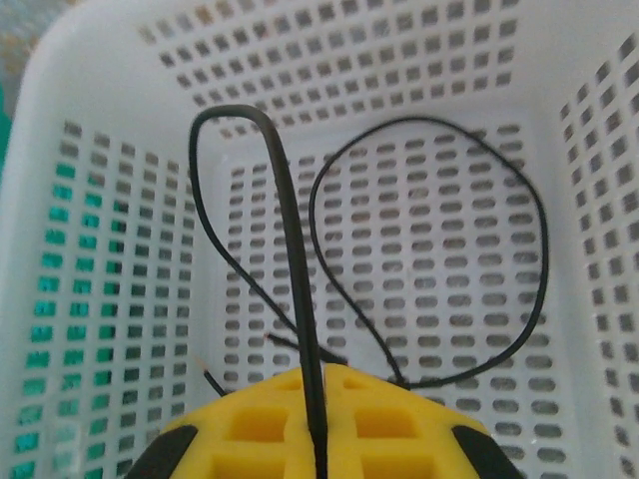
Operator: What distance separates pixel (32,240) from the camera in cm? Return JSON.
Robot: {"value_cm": 16.2}
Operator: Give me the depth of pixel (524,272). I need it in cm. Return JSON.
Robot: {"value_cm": 18.2}
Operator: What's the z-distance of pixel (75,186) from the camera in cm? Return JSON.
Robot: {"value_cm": 18.0}
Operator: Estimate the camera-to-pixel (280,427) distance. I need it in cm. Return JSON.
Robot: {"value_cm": 7.2}
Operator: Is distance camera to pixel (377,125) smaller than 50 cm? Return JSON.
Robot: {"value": true}
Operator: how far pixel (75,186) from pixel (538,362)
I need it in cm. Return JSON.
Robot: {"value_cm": 22.6}
